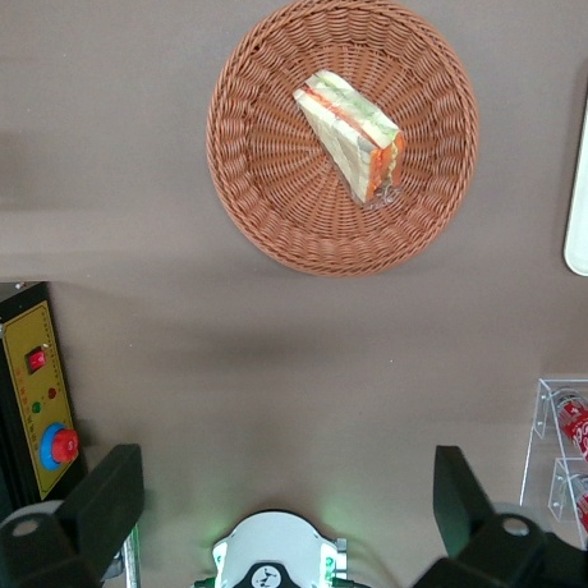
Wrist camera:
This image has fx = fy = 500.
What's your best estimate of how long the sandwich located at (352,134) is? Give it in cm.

15.9 cm.

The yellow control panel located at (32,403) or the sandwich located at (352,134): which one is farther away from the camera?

The yellow control panel.

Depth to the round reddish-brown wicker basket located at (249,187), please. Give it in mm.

581 mm.

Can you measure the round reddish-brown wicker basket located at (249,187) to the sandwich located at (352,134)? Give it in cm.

16.0 cm.

